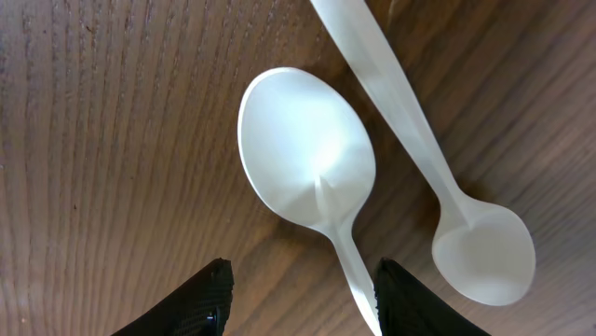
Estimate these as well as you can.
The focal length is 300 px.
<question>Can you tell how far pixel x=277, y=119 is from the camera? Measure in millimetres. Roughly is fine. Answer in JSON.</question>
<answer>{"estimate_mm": 88}</answer>
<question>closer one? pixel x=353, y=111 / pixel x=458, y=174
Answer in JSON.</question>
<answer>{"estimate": "pixel x=353, y=111"}</answer>
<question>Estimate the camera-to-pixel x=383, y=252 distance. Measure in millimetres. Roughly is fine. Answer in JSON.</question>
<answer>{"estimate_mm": 133}</answer>
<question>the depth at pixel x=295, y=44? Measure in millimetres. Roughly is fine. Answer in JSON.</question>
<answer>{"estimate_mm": 80}</answer>
